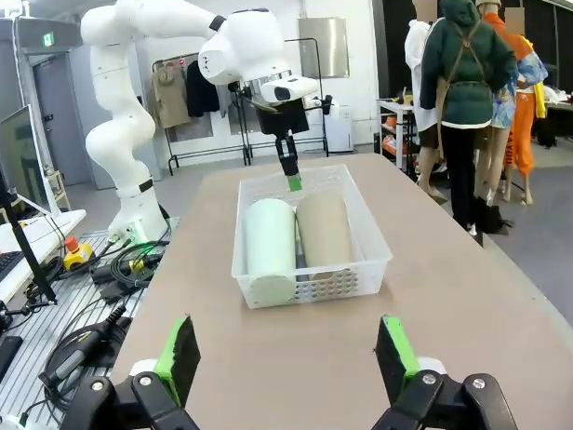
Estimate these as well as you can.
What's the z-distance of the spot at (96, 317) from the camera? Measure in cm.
68.9 cm
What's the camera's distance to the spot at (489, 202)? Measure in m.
2.137 m
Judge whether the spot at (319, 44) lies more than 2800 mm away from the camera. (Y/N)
Y
